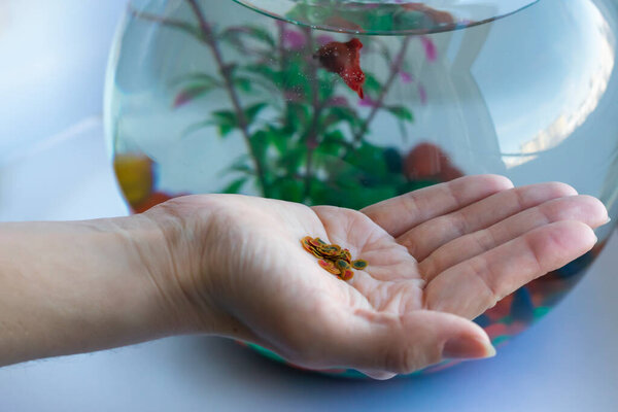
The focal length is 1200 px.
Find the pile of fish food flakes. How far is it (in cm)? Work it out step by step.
Position in the image: (333, 258)
Edge pixels: (301, 239), (361, 269)
Span in the image = √((361 − 301)² + (269 − 239)²) = 67 px
Actual span ≈ 2.2 cm
Depth = focal length × actual span / span in the image = 1200 × 2.2 / 67 = 39.4 cm
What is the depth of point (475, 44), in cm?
42.4
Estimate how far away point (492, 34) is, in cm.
42.5
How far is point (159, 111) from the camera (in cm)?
45.3
